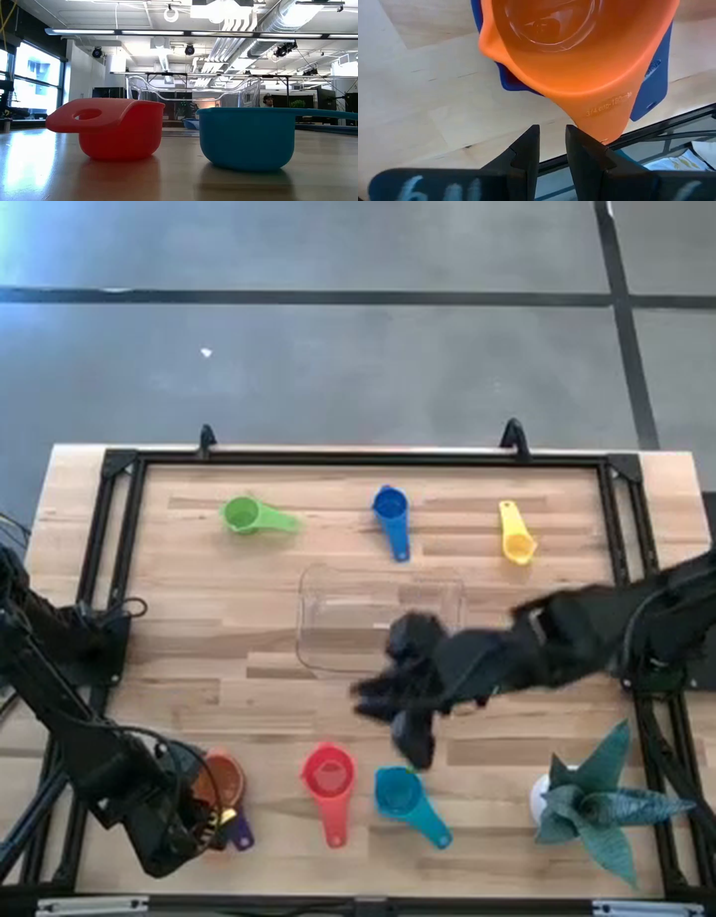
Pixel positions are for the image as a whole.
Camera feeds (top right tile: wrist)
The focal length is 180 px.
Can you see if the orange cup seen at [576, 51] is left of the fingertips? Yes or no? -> No
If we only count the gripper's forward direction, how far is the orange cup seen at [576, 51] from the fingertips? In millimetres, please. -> 25 millimetres
